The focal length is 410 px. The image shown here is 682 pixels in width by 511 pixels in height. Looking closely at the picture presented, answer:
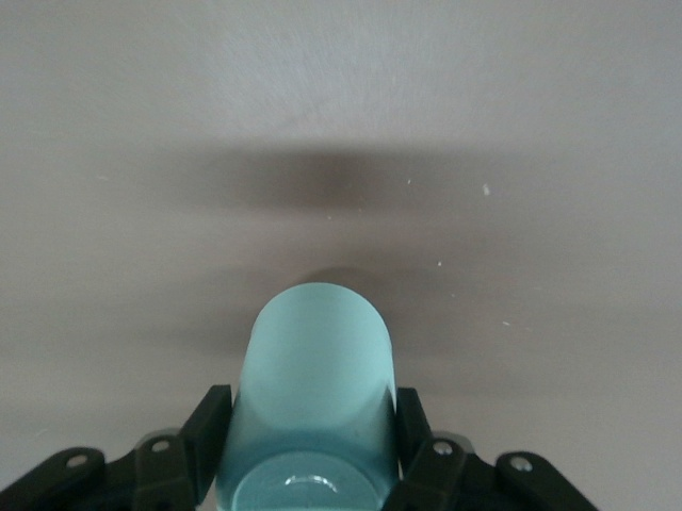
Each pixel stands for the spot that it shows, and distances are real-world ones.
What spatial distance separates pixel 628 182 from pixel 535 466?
0.176 meters

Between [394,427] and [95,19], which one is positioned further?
[95,19]

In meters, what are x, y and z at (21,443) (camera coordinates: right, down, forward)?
(-0.209, 0.121, 0.266)

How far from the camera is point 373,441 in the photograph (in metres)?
0.121

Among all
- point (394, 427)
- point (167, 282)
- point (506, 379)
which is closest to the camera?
point (394, 427)

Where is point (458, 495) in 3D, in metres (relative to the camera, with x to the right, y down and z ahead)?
(0.028, 0.059, 0.101)

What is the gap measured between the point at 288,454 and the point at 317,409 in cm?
1.5

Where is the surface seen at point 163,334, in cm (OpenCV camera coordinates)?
(-10.6, 4.6, 24.1)

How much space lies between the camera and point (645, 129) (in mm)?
205

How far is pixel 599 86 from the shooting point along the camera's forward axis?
198 millimetres

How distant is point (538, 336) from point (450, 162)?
118 millimetres

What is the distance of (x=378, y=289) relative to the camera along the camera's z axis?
0.232 metres

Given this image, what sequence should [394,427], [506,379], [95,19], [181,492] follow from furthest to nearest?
[506,379], [95,19], [394,427], [181,492]

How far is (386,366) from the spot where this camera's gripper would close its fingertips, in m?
0.032

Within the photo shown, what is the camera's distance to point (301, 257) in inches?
8.88

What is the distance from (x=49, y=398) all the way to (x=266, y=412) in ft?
0.688

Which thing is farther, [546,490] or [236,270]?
[236,270]

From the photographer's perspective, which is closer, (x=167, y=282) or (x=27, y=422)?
(x=167, y=282)

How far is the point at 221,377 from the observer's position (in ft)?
0.822

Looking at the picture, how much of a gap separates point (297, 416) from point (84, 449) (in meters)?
0.058

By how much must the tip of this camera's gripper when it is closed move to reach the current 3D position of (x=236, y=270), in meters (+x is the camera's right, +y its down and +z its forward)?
(-0.049, -0.052, 0.064)

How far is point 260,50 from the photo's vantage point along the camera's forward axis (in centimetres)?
19.2

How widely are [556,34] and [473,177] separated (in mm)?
74

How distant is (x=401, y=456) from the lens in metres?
0.130

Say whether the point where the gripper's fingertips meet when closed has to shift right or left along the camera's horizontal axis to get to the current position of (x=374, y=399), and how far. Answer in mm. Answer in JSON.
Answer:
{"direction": "right", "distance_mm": 21}

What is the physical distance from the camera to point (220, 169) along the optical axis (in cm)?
21.0

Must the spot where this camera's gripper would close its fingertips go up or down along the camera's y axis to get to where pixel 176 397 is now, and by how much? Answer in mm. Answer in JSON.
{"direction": "down", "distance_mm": 28}
